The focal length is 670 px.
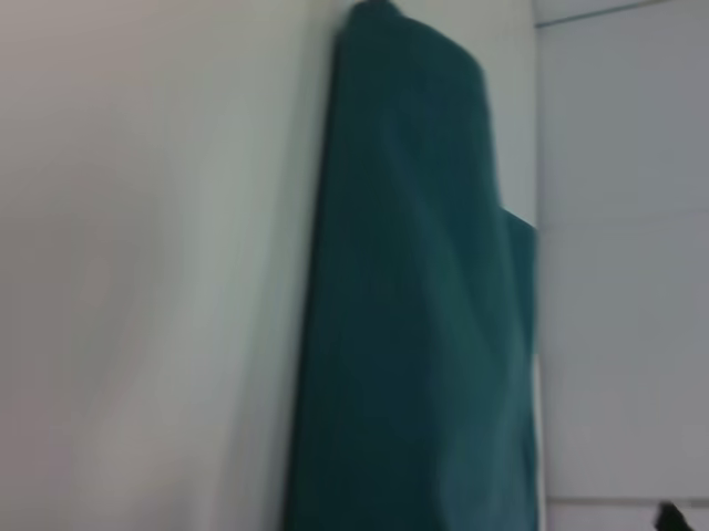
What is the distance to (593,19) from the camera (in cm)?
107.6

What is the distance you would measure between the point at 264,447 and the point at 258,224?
72 mm

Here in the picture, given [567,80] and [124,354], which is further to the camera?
[567,80]

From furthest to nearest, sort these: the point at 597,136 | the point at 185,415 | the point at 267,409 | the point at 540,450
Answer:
1. the point at 597,136
2. the point at 540,450
3. the point at 267,409
4. the point at 185,415

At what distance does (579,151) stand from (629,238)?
16.4 cm

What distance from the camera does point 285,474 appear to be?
0.23 m

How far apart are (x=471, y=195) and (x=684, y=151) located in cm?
76.0

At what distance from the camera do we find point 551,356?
0.85 metres

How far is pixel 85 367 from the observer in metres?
0.15

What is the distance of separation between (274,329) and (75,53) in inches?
4.20

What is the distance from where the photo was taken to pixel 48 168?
14.4cm

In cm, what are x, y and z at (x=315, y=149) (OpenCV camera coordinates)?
(-1.3, -4.8, 27.1)

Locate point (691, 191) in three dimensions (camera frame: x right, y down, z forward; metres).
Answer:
(0.442, -0.100, 0.875)

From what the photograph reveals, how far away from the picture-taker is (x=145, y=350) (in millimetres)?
168

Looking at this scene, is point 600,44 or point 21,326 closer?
point 21,326

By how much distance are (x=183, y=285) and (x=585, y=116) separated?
3.067 feet

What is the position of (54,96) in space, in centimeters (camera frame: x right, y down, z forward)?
(-6.3, -3.7, 14.7)

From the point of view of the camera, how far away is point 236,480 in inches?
7.86

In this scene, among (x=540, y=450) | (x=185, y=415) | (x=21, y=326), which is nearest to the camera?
(x=21, y=326)

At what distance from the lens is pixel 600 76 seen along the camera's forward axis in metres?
1.02

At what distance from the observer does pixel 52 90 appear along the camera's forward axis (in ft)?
0.48

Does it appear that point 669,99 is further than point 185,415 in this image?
Yes
